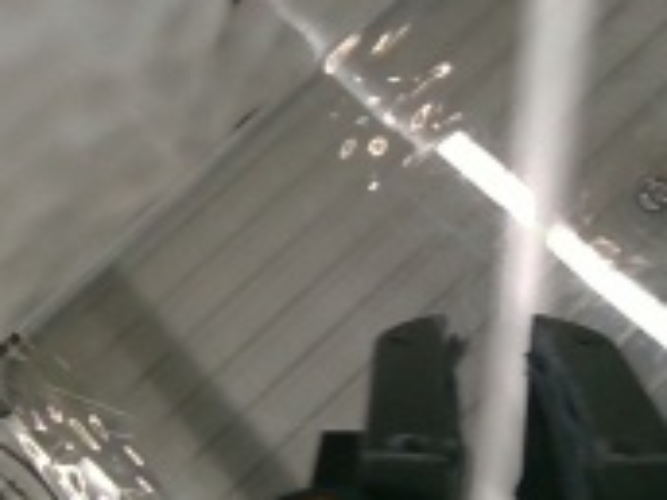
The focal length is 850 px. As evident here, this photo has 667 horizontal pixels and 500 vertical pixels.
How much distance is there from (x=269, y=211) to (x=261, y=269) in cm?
1.3

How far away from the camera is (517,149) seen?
0.176m

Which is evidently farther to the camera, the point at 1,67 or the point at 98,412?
the point at 98,412

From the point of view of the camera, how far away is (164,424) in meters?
0.175

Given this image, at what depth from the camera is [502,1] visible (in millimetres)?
189

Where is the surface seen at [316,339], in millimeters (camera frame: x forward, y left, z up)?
(173, 3, -18)

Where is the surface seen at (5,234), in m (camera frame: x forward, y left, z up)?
(0.167, 0.062, 0.003)

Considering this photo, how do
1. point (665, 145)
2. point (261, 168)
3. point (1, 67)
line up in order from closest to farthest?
1. point (1, 67)
2. point (665, 145)
3. point (261, 168)

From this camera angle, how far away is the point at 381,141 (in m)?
0.184

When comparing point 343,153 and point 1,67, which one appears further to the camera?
point 343,153

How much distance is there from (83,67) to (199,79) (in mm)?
27

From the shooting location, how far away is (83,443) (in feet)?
0.586

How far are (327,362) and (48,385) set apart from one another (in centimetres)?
6.2

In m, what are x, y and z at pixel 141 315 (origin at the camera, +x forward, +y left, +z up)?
(0.185, 0.041, -0.014)

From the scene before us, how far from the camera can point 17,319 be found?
7.30 inches

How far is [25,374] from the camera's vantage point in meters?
0.186

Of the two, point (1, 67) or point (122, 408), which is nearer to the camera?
point (1, 67)

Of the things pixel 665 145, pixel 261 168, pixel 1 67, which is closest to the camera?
pixel 1 67

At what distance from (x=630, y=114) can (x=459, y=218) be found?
0.042m

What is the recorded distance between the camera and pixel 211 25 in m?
0.166

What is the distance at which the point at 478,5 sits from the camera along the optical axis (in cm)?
19.0
